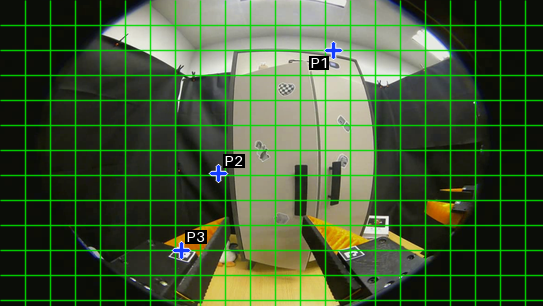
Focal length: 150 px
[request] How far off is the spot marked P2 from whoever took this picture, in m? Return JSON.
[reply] {"answer_m": 1.032}
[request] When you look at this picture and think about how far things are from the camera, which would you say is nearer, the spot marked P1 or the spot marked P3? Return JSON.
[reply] {"answer": "spot marked P3"}
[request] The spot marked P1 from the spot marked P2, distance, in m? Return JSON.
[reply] {"answer_m": 2.247}
